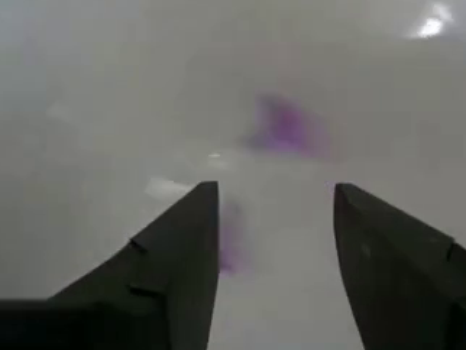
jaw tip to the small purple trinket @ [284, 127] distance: 6.3 cm
